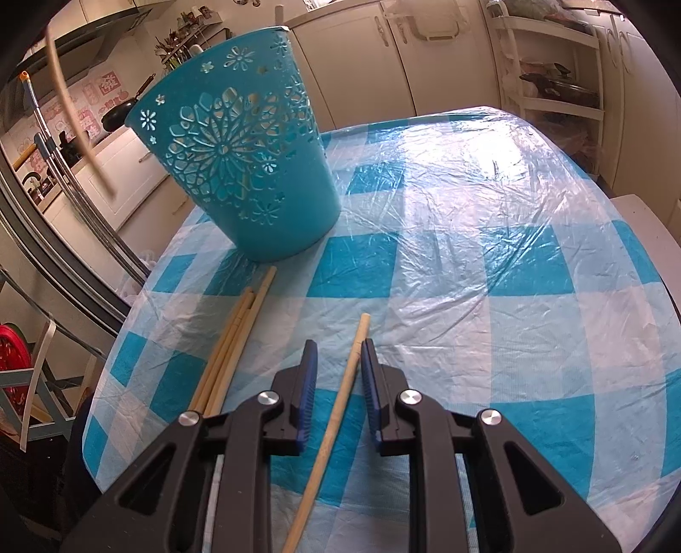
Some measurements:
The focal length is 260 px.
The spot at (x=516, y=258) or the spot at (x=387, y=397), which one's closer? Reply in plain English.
Looking at the spot at (x=387, y=397) and the spot at (x=516, y=258), what sits nearer the lens is the spot at (x=387, y=397).

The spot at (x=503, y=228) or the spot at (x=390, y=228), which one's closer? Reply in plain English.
Looking at the spot at (x=390, y=228) and the spot at (x=503, y=228), what sits nearer the lens is the spot at (x=503, y=228).

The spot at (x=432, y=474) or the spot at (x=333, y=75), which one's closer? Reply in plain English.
Looking at the spot at (x=333, y=75) and the spot at (x=432, y=474), what sits nearer the lens is the spot at (x=432, y=474).

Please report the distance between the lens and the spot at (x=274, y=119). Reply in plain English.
Along the camera's viewing axis, the spot at (x=274, y=119) is 5.0 inches out.

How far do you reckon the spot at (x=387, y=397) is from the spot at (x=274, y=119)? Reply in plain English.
The 3D distance between the spot at (x=387, y=397) and the spot at (x=274, y=119) comes to 6.0 inches.

